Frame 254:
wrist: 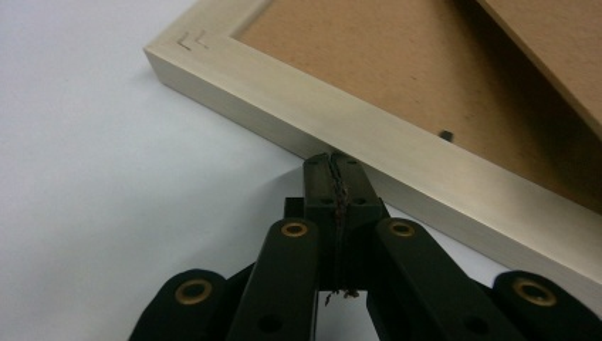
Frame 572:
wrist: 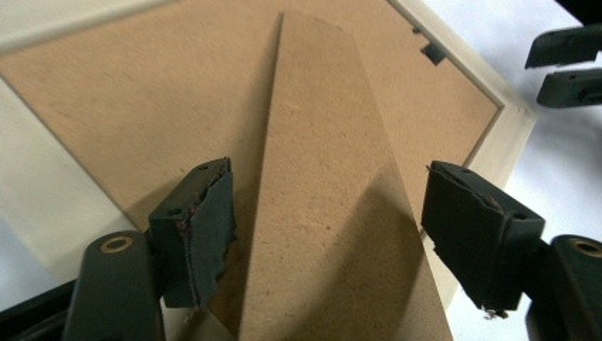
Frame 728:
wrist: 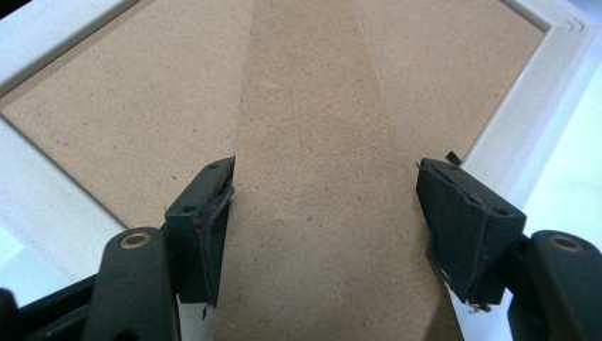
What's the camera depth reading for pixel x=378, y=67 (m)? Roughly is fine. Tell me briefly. Pixel x=378, y=67 sits about 0.16 m away.
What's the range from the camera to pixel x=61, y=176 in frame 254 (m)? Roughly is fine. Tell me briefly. Around 0.11 m.
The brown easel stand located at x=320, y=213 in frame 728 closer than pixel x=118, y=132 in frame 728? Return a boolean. true
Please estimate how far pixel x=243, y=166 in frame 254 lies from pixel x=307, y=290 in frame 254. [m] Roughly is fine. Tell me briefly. ~0.07 m
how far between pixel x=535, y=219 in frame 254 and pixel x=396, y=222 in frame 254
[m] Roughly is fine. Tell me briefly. About 0.05 m, straight-line.
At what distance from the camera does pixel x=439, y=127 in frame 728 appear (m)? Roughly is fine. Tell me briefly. That's 0.14 m.
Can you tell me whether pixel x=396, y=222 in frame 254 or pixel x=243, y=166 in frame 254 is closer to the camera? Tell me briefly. That's pixel x=396, y=222 in frame 254.
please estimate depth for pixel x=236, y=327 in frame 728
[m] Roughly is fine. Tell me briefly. It's 0.08 m away.
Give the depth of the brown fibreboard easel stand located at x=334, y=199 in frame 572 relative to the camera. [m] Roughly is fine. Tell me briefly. I'd estimate 0.09 m.
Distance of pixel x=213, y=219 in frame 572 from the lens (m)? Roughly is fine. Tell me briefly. 0.08 m.
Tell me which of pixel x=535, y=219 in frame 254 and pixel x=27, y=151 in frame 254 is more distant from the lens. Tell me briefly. Pixel x=27, y=151 in frame 254 is more distant.
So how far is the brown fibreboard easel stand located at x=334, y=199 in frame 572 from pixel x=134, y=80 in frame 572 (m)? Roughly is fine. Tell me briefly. They're about 0.09 m apart.
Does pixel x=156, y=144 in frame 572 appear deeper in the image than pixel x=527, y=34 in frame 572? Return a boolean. false
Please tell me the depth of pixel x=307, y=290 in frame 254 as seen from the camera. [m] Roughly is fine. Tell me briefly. Roughly 0.05 m.
